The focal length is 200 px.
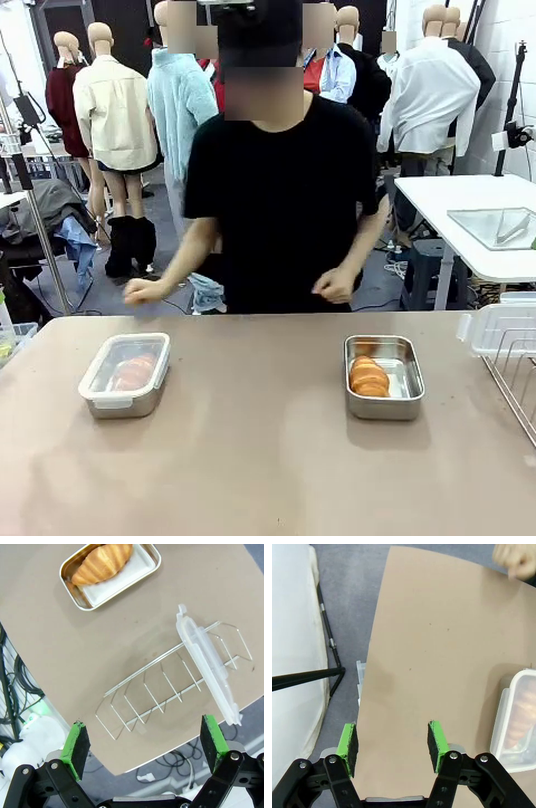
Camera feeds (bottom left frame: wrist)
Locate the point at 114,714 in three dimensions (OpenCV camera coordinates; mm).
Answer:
(-43, 92, 470)

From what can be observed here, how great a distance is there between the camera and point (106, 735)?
1.602ft

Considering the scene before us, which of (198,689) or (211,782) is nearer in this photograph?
(211,782)

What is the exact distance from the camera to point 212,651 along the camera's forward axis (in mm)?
396

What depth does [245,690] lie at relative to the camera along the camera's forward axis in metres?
0.410

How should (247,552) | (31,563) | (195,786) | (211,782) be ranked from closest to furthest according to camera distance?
(211,782), (247,552), (31,563), (195,786)

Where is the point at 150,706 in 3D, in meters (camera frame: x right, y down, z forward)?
(0.041, 0.068, 0.451)

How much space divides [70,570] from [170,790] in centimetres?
173.6

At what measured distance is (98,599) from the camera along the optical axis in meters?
0.409

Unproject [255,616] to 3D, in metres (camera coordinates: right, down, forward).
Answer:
(0.267, -0.132, 0.367)

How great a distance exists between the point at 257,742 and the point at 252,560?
150.6 cm

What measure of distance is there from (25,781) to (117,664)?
368mm

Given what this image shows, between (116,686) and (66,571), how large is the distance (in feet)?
0.901

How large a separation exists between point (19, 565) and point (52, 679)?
32.1 centimetres

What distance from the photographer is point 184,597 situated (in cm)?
38.4

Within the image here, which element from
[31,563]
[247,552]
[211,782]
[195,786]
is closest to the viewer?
[211,782]

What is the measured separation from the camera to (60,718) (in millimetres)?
656

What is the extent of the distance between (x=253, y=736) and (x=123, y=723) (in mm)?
1389

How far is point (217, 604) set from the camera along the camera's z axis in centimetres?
37.6

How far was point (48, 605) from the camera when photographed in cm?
42.8

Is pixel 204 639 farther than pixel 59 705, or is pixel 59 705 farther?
pixel 59 705

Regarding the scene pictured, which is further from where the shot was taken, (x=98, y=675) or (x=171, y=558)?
(x=98, y=675)

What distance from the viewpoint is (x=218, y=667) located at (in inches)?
15.60
